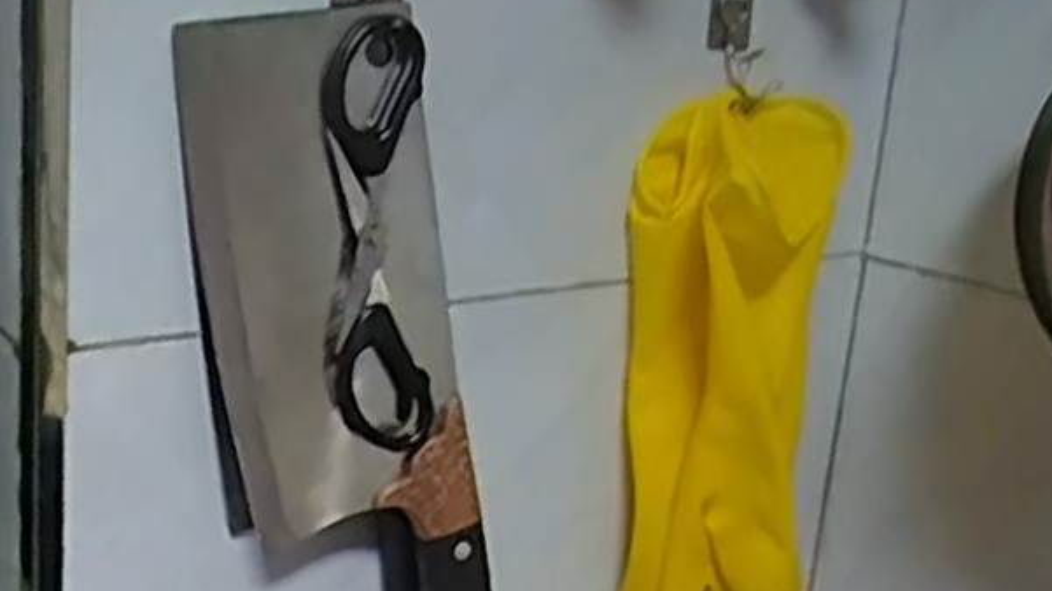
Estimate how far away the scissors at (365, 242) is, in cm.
44.5
